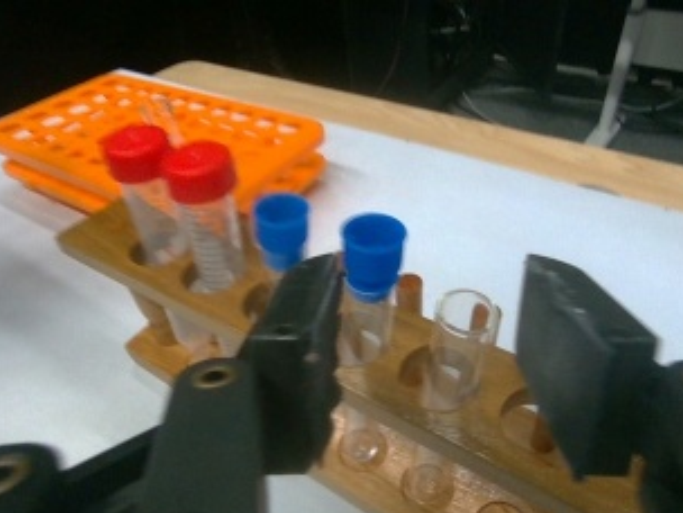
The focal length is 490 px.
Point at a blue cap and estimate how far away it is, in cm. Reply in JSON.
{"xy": [374, 230], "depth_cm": 12.5}
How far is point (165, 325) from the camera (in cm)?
23.5
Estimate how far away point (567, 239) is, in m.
0.307
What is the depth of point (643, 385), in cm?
7.0
